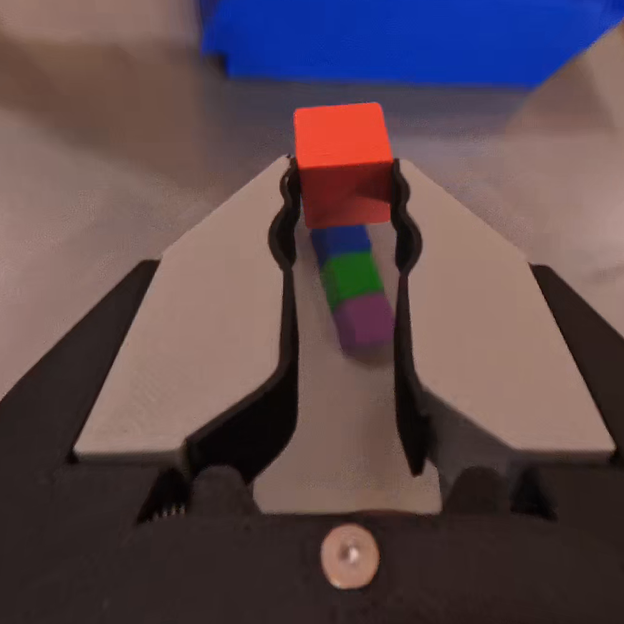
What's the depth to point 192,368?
7.8cm
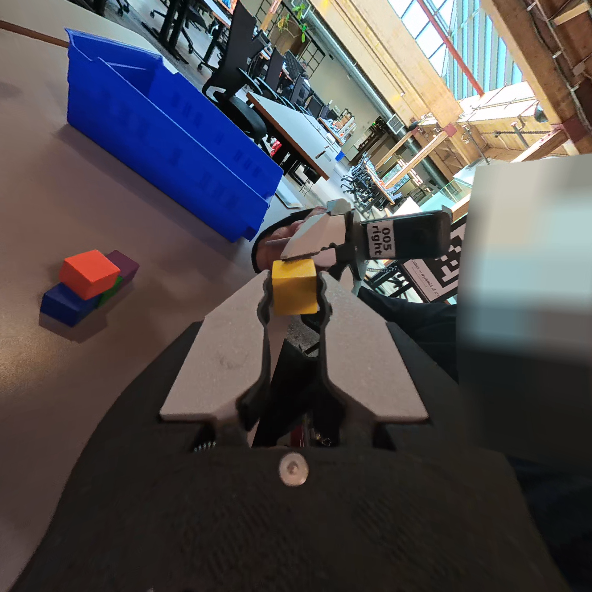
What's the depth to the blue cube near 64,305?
18.9cm
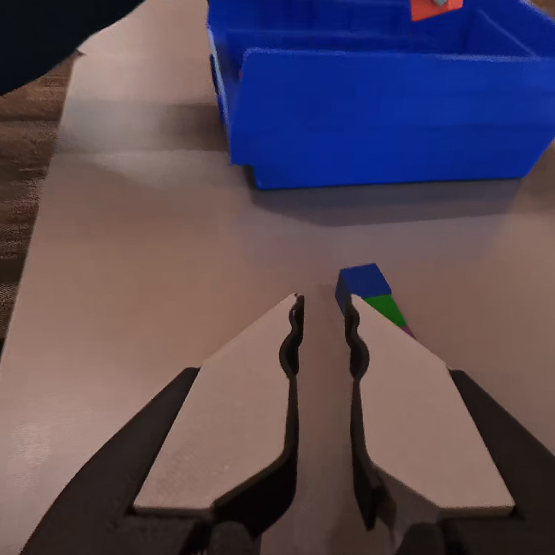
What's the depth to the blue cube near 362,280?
22.4cm
